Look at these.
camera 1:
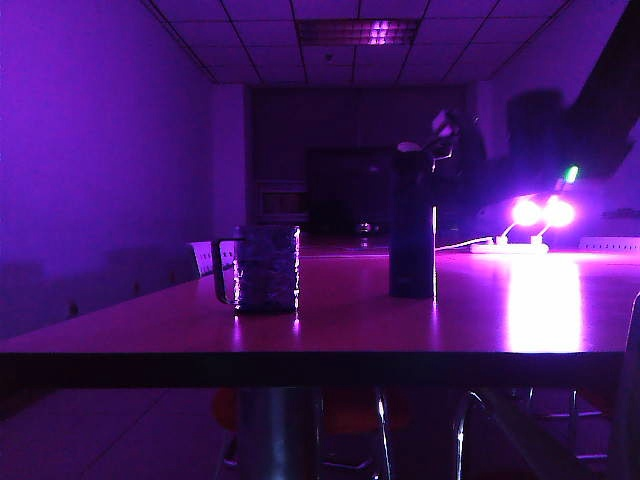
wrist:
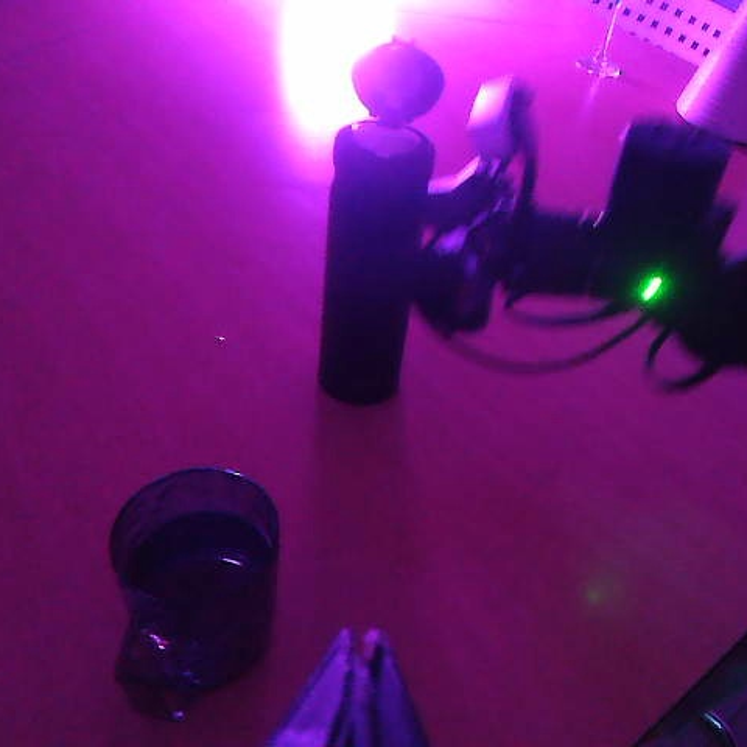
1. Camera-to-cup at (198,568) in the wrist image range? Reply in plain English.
The z-distance from the camera to the cup at (198,568) in the wrist image is 15.9 inches.
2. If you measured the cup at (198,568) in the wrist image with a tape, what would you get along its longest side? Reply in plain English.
Along its longest axis, the cup at (198,568) in the wrist image measures 4.7 inches.
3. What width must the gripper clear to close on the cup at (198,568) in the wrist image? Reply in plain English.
Width-wise, the cup at (198,568) in the wrist image comes in at 2.8 inches.
